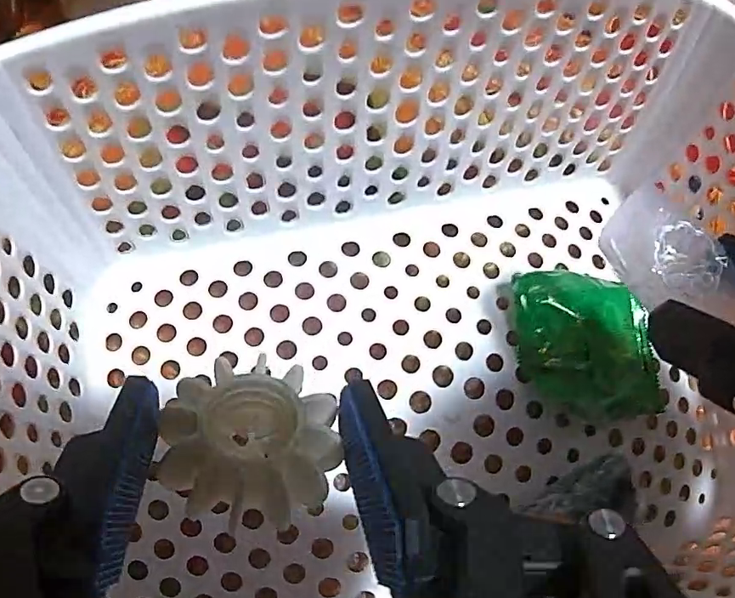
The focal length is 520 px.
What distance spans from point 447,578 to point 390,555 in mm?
11

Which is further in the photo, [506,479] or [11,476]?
[506,479]

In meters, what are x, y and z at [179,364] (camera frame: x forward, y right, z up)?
(0.216, -0.080, -0.029)

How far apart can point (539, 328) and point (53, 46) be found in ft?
0.724

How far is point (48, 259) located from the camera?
180 millimetres

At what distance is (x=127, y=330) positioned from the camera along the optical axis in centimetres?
21.8

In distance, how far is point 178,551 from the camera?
0.189 meters

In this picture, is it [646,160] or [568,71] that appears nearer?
[568,71]

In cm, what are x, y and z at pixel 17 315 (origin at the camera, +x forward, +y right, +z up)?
(15.4, -12.1, -0.8)

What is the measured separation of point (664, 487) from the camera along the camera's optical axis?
0.730ft

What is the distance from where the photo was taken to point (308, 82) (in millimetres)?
174

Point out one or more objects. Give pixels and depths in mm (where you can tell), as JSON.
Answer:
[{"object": "clear soft plastic cup", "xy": [661, 252]}, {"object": "green crumpled packet", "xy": [580, 350], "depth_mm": 227}, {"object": "white perforated basket", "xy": [347, 1], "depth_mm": 147}]

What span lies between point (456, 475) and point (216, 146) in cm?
16.8

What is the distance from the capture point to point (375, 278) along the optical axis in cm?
24.4

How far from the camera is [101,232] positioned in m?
0.205

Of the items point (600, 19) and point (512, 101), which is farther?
point (512, 101)

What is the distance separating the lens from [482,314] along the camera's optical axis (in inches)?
9.58

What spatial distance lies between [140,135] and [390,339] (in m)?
0.135
